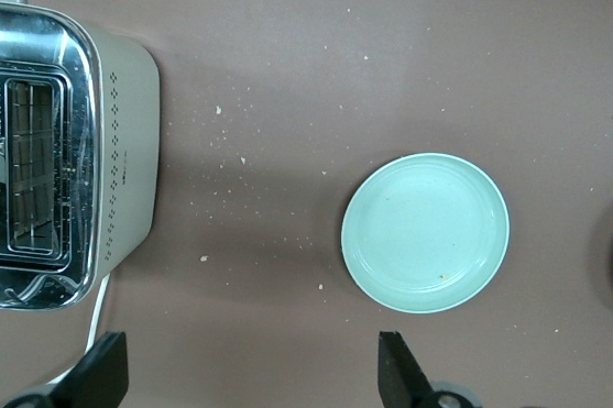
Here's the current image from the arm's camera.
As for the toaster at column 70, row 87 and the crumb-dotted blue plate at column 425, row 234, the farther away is the crumb-dotted blue plate.
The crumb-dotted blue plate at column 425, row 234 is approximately 20.0 centimetres in width.
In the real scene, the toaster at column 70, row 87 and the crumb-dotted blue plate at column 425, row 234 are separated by 41.7 centimetres, point to point.
